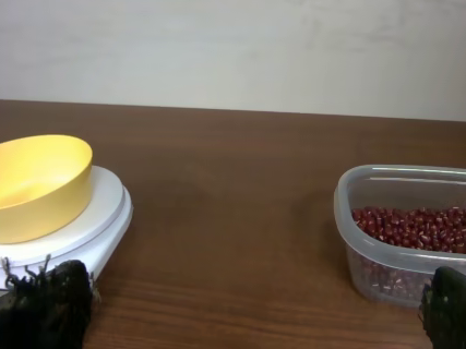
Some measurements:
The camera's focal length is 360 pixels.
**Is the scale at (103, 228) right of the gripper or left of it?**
Left

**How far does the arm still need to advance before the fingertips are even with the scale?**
187 mm

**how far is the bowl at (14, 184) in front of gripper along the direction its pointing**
228 mm

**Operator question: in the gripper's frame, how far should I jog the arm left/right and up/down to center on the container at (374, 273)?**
Right by 84 mm; down by 121 mm

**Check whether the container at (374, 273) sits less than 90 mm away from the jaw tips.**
No

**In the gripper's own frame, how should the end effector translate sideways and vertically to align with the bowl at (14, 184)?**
Left by 245 mm; down by 102 mm

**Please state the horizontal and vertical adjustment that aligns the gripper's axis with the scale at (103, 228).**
Left by 144 mm; down by 123 mm

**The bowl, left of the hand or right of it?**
Left

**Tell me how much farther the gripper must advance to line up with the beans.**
172 mm

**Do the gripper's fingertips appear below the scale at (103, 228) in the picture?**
Yes

